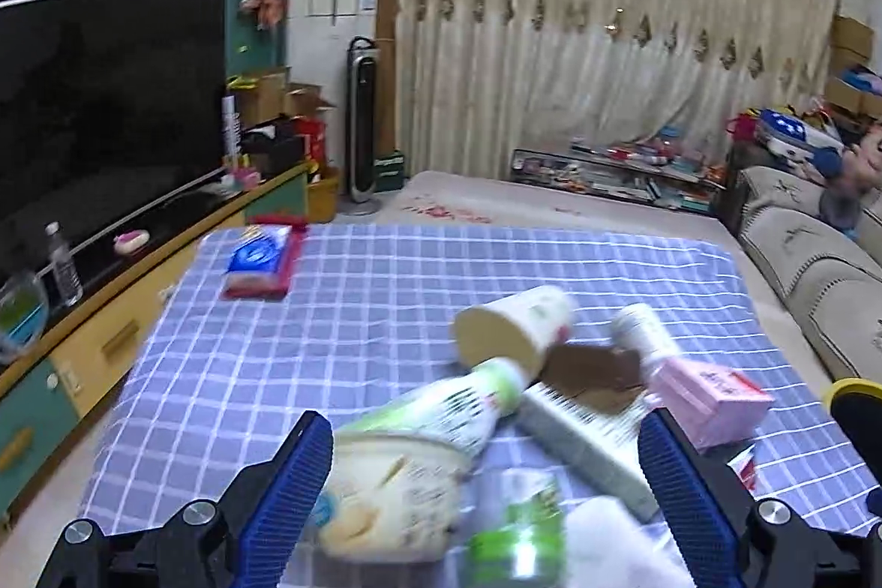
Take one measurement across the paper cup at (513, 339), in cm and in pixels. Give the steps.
Real size ≈ 9.2 cm
Endpoints: (459, 356), (572, 322)
Size in the image = √((572 - 459)² + (356 - 322)²) = 118 px
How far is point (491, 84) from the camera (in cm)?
266.3
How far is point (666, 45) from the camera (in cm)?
235.7
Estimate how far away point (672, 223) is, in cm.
227.7
